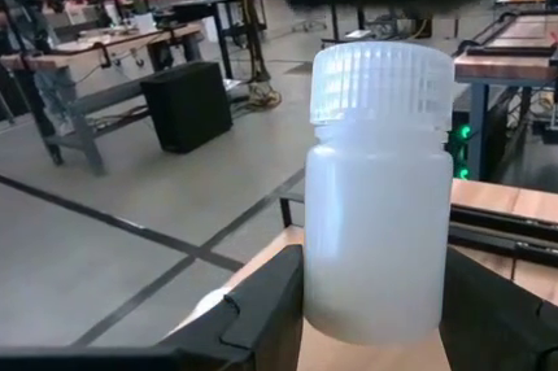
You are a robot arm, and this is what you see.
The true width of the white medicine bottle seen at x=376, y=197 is 3.2 cm.
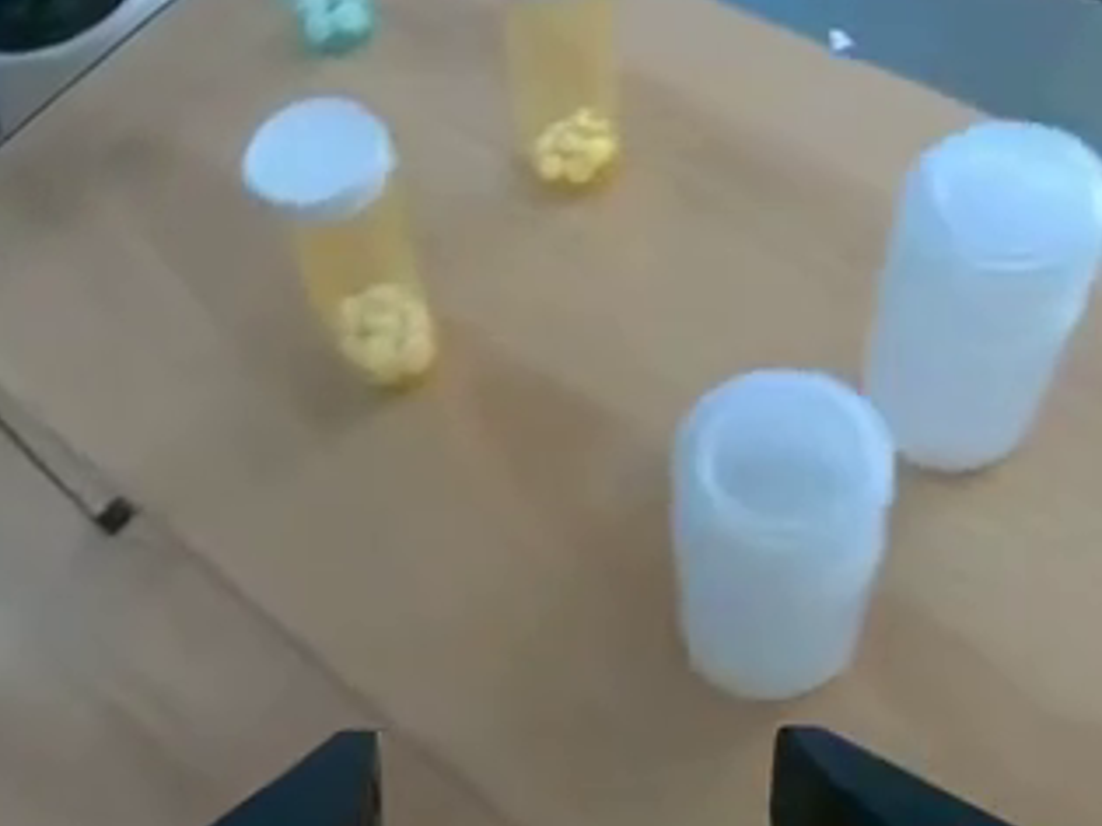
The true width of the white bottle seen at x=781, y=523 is 3.2 cm.
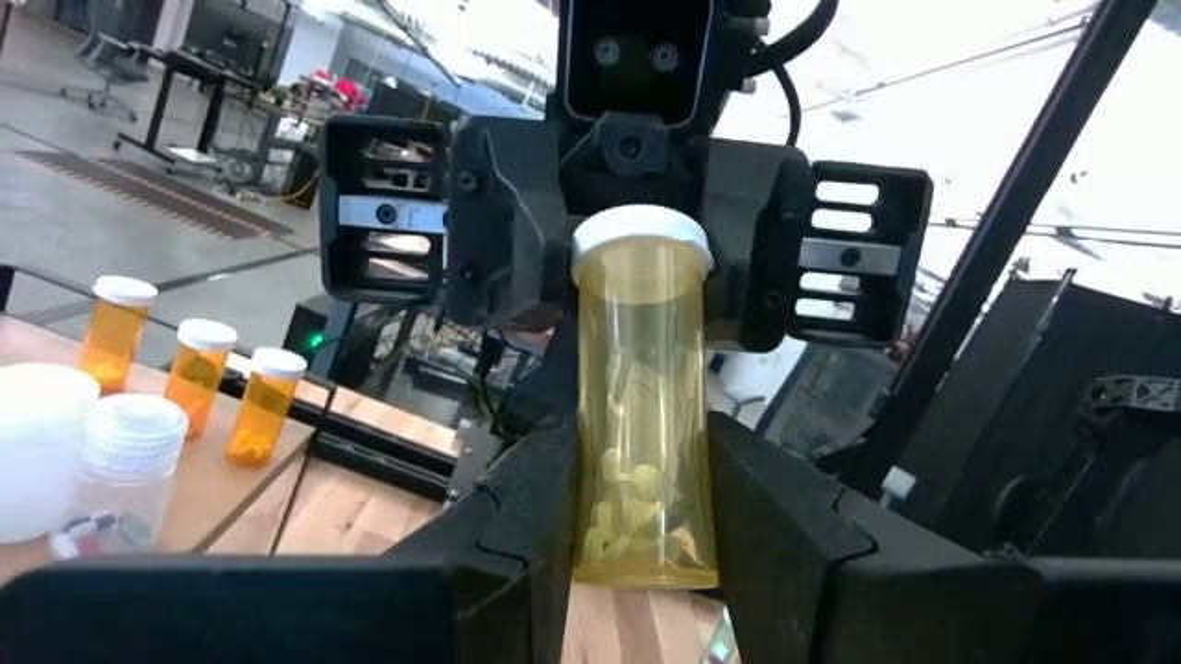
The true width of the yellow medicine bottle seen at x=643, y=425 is 2.1 cm.
